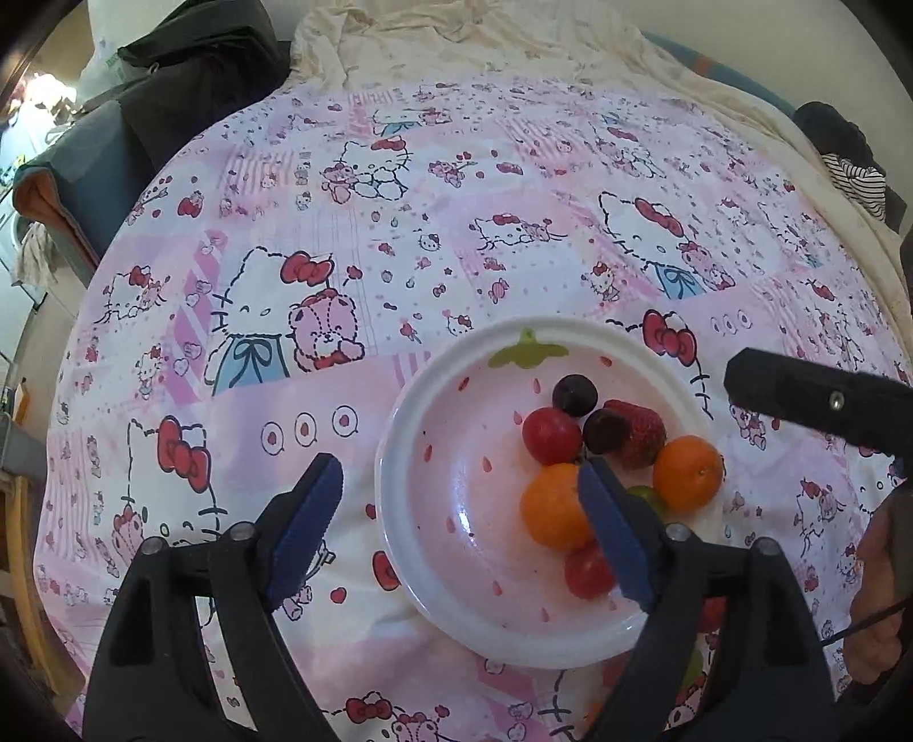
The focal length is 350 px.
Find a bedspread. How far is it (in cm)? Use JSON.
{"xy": [299, 261], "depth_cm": 24.1}
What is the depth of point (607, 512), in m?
0.087
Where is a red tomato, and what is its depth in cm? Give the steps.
Position in the image: (553, 439)
Edges: (522, 439), (581, 431)
Size in pixels = √((581 − 522)² + (439 − 431)²) = 60 px
Physical size ≈ 3.2 cm
Distance = focal length × physical size ÷ size in pixels = 350 × 3.2 ÷ 60 = 18.7 cm
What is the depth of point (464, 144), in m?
0.345
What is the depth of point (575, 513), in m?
0.145
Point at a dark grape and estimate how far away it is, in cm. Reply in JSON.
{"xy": [575, 395], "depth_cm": 19.5}
